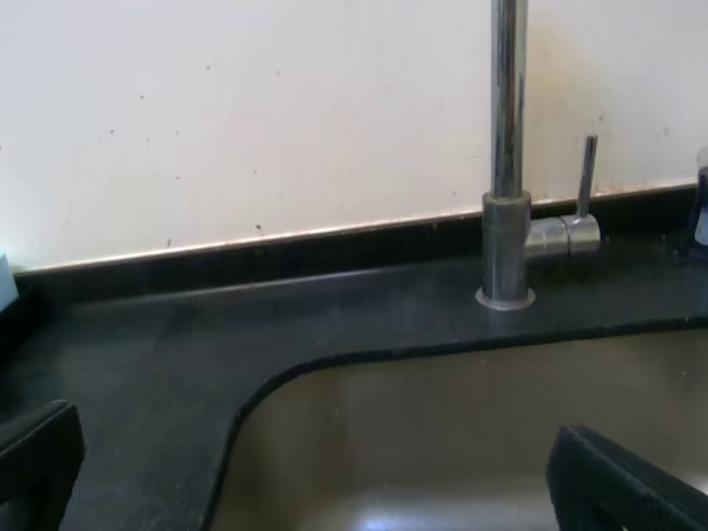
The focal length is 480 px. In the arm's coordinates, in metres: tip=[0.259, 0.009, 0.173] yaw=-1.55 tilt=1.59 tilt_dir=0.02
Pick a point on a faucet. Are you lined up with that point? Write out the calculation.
Faucet: at (521, 238)
Going straight down, the gripper lands: below the picture
Error right in the picture ≈ 0.136 m
Error up in the picture ≈ 0.275 m
Picture right, in the arm's axes = (cos(yaw), sin(yaw)) = (cos(-1.55), sin(-1.55)) = (0.021, -1.000)
Picture up, in the arm's axes = (-sin(yaw), cos(yaw)) = (1.000, 0.021)
Move = error right × picture right + error up × picture up = 0.136 × (0.021, -1.000) + 0.275 × (1.000, 0.021) = (0.278, -0.130) m
Target = tip + move = (0.259, 0.009) + (0.278, -0.130) = (0.537, -0.121) m
Length of the move = √(0.278² + (-0.130)²) = 0.307 m
Lined up (within 0.02 m)? 0.307 ≥ 0.02, so no
